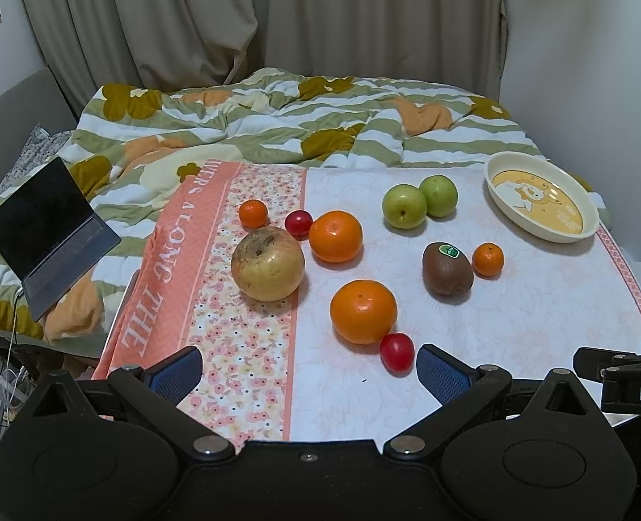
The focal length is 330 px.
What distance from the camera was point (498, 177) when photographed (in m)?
0.465

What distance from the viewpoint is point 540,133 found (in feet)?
3.437

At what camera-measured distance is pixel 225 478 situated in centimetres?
5.0

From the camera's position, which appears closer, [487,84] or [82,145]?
[82,145]

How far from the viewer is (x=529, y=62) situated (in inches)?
38.54

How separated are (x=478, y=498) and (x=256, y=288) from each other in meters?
0.274

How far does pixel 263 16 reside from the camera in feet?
3.726

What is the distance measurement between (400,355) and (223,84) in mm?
1478

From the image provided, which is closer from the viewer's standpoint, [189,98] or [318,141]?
[318,141]

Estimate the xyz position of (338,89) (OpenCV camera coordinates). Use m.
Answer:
(0.075, -0.673, 1.190)

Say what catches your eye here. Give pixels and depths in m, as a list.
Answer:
- open laptop [48,235]: 0.681 m
- yellow apple [267,264]: 0.296 m
- cherry tomato [299,223]: 0.385 m
- rumpled flowered quilt [265,118]: 0.950 m

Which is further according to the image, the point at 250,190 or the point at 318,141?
the point at 318,141

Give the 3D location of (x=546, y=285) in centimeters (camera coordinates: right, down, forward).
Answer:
(27.4, 2.7, 33.6)

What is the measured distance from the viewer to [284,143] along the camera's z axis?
2.910 feet

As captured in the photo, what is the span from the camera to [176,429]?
63 millimetres

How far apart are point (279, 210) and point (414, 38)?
1348mm

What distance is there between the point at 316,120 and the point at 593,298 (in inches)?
35.61

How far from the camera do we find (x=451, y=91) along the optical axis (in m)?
1.191
